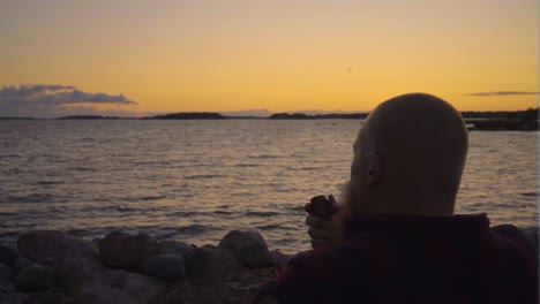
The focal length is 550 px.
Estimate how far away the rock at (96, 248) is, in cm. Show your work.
Edge pixels: (98, 237), (98, 256)
Physical size: about 33.8 cm
Size in the image = 256 - 237 = 19 px
Distance from the camera = focal length * physical size / size in the image = 550 * 33.8 / 19 = 978.4 cm
